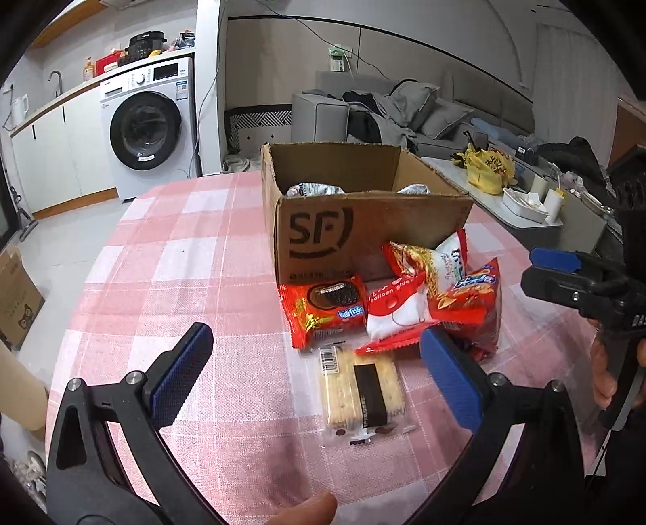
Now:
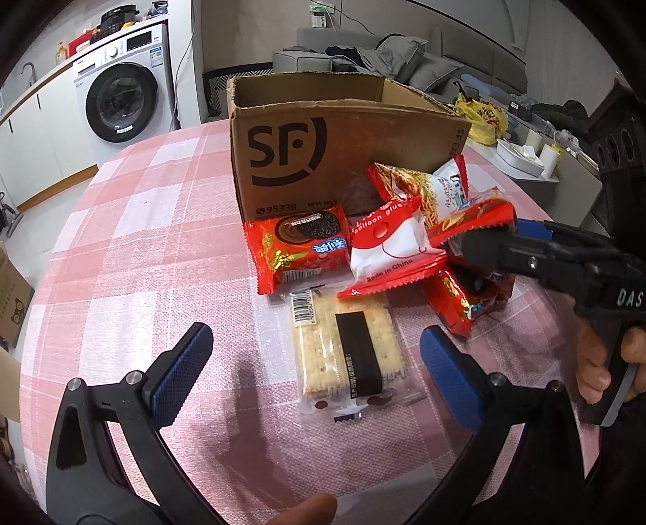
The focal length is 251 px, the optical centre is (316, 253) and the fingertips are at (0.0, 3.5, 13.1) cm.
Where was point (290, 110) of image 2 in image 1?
[326, 201]
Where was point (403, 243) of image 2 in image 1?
[407, 314]
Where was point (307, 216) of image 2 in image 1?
[333, 285]
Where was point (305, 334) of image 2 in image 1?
[330, 380]
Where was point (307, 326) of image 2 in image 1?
[331, 374]
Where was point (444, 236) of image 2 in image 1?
[439, 314]
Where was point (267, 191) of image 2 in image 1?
[300, 262]
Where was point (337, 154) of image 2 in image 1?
[359, 235]
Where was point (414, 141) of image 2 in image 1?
[423, 221]
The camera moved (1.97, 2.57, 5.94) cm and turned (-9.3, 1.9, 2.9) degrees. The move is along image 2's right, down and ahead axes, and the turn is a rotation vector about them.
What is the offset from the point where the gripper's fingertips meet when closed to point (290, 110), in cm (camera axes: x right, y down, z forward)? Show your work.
In image 1: (326, 201)
Lens distortion: too large to triangulate
Depth ~ 18.8 cm
Right of the camera ~ -2.1 cm
Down from the camera ~ -12.2 cm
Offset = (right, down, depth) - fingertips = (-2.1, -12.2, 18.8) - (0.0, 3.5, 13.1) = (-2.1, -15.7, 5.7) cm
Between the fingers? no
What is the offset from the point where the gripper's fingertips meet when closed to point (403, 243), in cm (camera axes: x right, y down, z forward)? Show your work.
In image 1: (407, 314)
Lens distortion: too large to triangulate
Depth ~ 18.3 cm
Right of the camera ~ 6.7 cm
Down from the camera ~ -0.8 cm
Offset = (right, down, depth) - fingertips = (6.7, -0.8, 18.3) - (0.0, 3.5, 13.1) = (6.7, -4.3, 5.2) cm
Between the fingers? no
